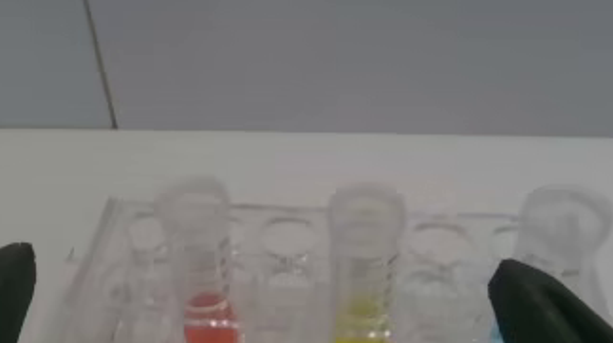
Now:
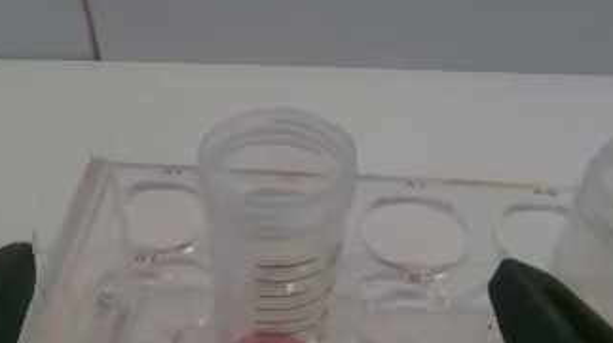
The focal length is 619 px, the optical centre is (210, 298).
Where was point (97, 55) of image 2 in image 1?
[115, 125]
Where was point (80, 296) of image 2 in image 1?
[101, 284]
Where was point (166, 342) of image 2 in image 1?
[154, 310]
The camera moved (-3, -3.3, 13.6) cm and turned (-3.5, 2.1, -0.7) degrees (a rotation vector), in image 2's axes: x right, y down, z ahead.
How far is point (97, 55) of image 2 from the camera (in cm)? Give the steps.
Same point in image 1: (115, 125)
Lens distortion: small
With the camera's turn undone = (115, 125) rotated by (3.5, -2.1, 0.7) degrees = (92, 81)
Shift in y = 81 − 55 = 26 px
Pixels from centre = 81 − 298 = -217 px
Depth = (focal length × move down − pixels from centre × move ahead) / shift = (619 × (-3.3) − (-217) × 13.6) / 26 = (-2042.7 − (-2951.2)) / 26 = 908.5 / 26 = 34.9 cm
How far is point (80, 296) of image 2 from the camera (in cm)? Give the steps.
Same point in image 1: (101, 284)
Lens distortion: small
With the camera's turn undone = (101, 284) rotated by (3.5, -2.1, 0.7) degrees = (77, 244)
Shift in y = 244 − 296 = -52 px
Pixels from centre = 244 − 298 = -54 px
Depth = (focal length × move down − pixels from centre × move ahead) / shift = (619 × (-3.3) − (-54) × 13.6) / (-52) = (-2042.7 − (-734.4)) / (-52) = -1308.3 / (-52) = 25.2 cm
